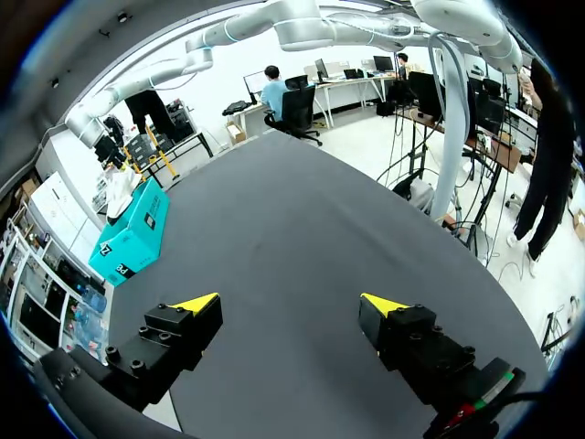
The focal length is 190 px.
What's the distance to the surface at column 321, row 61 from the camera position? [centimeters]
223.7 cm

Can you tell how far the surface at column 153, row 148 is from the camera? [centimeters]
216.9 cm

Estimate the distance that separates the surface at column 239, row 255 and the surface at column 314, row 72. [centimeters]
369.3 cm

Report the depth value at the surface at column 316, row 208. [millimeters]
479 mm

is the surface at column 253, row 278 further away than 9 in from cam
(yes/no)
yes

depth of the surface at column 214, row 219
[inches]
22.6 in

